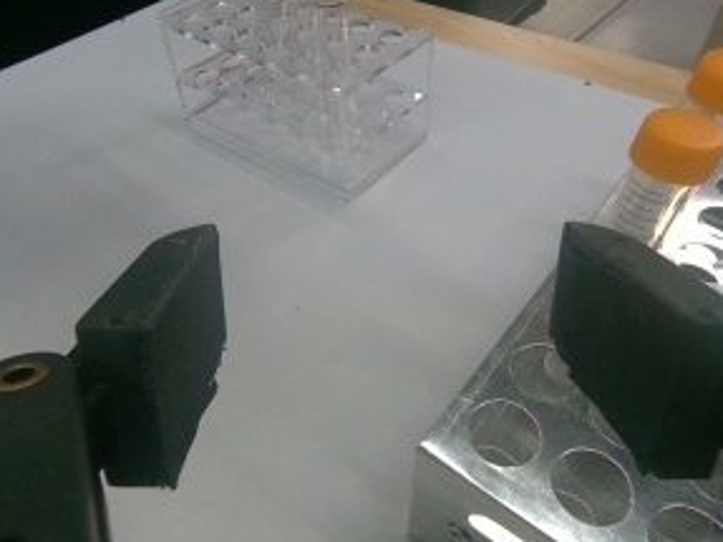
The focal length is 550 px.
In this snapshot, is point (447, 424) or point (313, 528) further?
point (313, 528)

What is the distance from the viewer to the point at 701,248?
18.7 cm

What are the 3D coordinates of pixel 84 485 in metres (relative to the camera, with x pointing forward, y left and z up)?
(0.051, 0.026, -0.020)

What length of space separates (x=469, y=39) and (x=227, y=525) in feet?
1.498

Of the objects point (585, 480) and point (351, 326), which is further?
point (351, 326)

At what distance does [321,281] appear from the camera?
28.0 cm

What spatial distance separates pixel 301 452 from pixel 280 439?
1.0 cm

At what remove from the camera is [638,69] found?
456mm

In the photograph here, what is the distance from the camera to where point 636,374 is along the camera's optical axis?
0.080 metres

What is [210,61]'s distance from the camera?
335mm

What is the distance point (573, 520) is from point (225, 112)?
1.036 ft

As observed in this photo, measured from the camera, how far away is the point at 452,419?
148 millimetres

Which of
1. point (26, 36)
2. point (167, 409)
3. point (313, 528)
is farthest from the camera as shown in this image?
point (26, 36)

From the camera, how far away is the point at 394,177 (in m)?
0.336

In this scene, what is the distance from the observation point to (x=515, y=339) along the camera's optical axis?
6.47 inches

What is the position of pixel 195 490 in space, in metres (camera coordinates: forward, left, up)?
(0.209, 0.064, -0.084)

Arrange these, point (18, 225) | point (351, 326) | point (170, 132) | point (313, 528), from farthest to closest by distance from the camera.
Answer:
point (170, 132), point (18, 225), point (351, 326), point (313, 528)

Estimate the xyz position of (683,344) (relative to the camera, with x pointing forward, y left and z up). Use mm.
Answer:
(71, -42, -9)

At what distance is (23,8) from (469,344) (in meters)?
0.704

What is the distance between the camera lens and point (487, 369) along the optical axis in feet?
0.517

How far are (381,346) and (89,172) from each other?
230mm

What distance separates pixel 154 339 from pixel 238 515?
157 millimetres

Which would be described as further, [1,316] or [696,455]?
[1,316]
